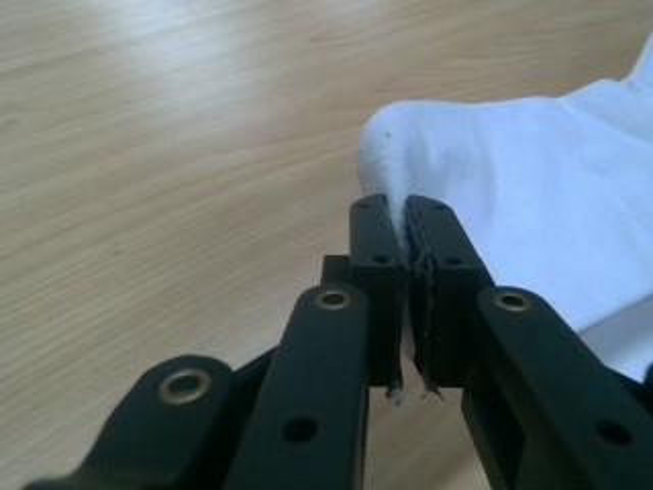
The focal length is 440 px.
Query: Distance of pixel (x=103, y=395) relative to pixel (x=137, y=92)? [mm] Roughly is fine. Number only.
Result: 150
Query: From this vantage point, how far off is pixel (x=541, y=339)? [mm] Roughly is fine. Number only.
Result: 64
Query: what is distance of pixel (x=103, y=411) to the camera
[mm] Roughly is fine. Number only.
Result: 151
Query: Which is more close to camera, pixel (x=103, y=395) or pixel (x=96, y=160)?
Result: pixel (x=103, y=395)
